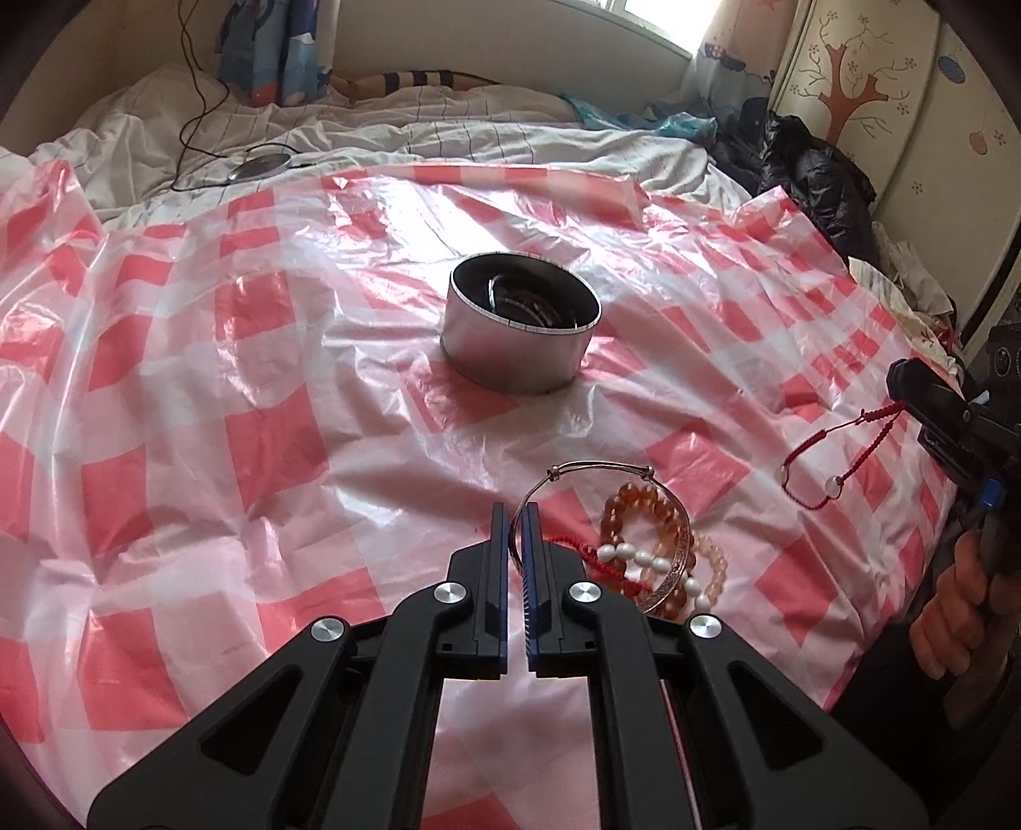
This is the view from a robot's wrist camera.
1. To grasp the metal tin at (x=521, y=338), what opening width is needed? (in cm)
8.9 centimetres.
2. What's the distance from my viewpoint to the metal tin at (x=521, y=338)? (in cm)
21.1 centimetres.
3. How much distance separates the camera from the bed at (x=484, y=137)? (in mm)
584 millimetres.
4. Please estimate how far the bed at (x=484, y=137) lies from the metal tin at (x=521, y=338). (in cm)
59.5 centimetres.
